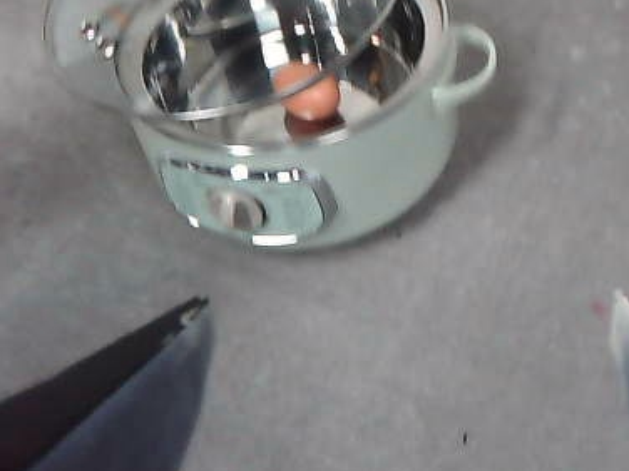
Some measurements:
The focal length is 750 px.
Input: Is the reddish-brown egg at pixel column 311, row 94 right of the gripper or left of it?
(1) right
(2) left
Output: 2
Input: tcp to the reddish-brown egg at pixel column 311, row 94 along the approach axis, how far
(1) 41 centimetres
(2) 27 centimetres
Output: 1
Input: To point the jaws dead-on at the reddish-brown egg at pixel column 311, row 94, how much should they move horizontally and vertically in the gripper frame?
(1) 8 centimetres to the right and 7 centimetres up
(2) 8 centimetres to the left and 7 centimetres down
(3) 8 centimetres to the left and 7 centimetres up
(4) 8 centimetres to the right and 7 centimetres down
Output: 2
